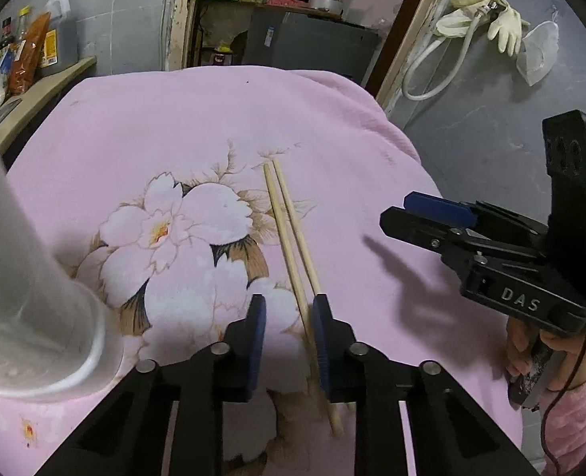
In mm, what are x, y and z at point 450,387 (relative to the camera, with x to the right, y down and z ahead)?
(48, 45, 52)

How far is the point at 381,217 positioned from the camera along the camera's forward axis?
143mm

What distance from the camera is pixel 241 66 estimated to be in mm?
298

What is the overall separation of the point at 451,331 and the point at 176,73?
0.42 metres

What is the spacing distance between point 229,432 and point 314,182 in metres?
0.18

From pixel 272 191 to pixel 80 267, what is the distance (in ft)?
0.46

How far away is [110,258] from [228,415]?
0.10m

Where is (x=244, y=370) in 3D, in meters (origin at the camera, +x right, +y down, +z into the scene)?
(-0.015, 0.043, 0.069)

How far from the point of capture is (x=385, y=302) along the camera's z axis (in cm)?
14.5

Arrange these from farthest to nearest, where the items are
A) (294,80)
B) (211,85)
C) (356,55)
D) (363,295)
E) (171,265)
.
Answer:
(356,55) > (294,80) > (211,85) > (363,295) > (171,265)

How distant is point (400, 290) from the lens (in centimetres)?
15.3

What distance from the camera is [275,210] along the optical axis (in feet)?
0.55

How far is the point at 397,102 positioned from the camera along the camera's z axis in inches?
28.95

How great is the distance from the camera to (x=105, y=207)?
12.7 cm

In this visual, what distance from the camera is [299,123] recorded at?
0.24m

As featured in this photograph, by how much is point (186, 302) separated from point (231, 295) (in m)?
0.02

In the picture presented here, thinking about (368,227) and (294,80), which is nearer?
(368,227)

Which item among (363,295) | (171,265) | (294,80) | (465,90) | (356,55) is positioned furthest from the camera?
(356,55)

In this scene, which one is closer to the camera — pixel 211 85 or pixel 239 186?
pixel 239 186

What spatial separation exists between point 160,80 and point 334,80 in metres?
0.25

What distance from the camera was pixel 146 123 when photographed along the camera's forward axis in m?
0.18

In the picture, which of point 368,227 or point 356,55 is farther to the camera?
point 356,55

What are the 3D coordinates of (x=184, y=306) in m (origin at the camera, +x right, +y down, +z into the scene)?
(-0.054, 0.034, 0.111)
